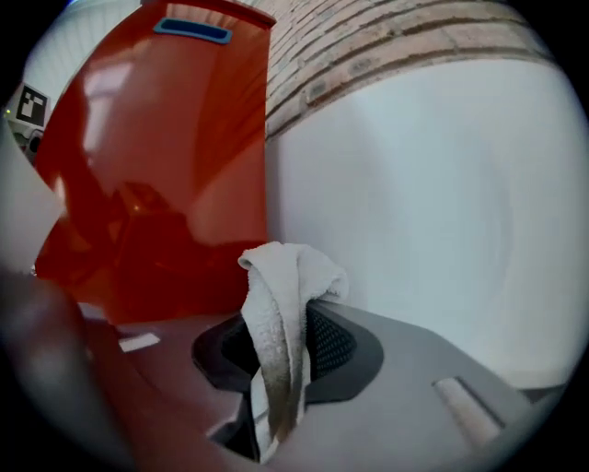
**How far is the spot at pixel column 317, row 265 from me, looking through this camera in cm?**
10.8

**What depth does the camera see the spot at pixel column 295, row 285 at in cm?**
9.4

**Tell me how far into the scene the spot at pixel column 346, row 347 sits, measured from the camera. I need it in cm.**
5.3

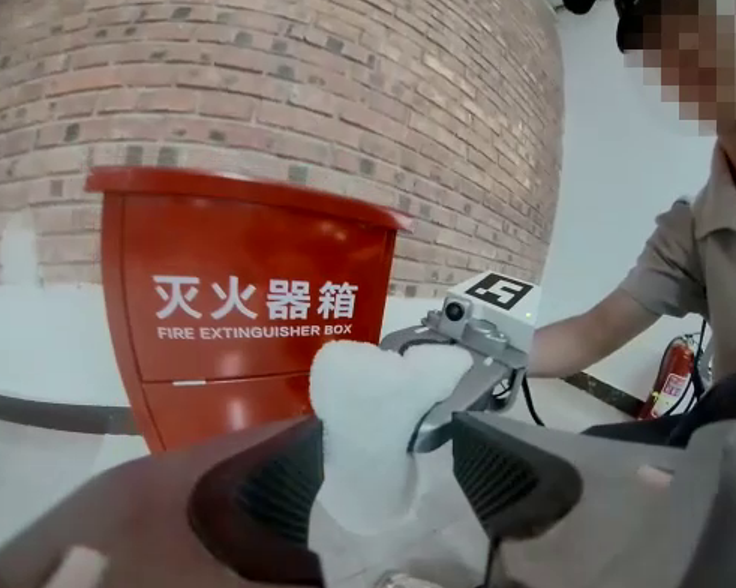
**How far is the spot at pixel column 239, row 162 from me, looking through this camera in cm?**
40.5

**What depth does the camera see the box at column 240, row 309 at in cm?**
22.5

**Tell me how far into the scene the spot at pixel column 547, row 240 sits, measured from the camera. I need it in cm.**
105.8

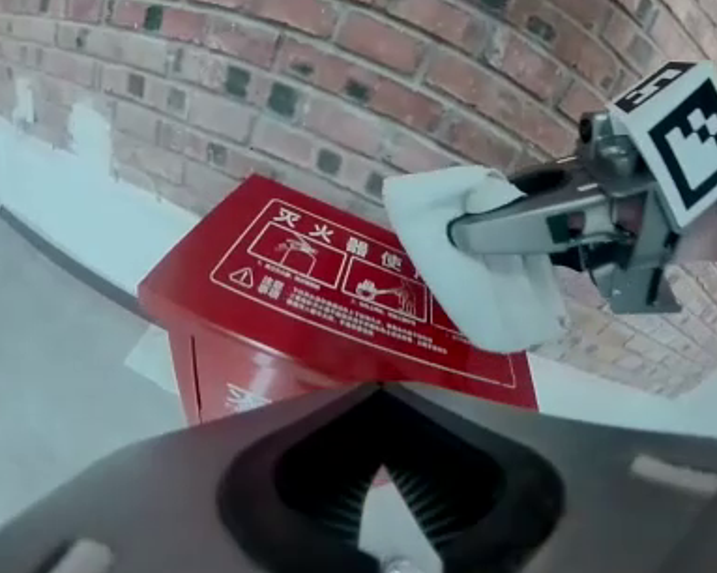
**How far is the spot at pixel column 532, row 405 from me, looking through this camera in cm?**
23.7

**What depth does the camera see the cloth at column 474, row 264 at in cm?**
18.8

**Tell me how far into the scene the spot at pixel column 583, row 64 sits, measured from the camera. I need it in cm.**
23.4

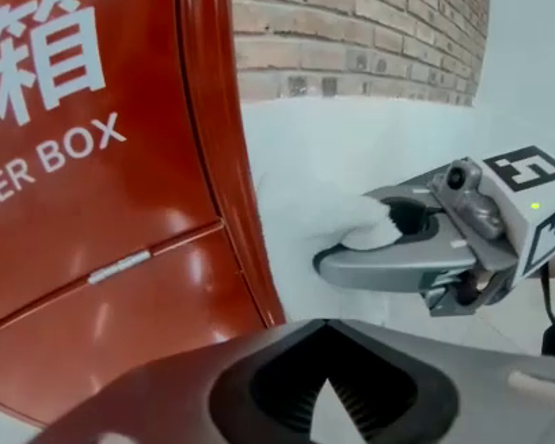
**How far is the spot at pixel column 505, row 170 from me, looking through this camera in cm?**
8.3

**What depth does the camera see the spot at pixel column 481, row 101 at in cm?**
62.5

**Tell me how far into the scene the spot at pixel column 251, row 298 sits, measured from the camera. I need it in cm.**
16.1

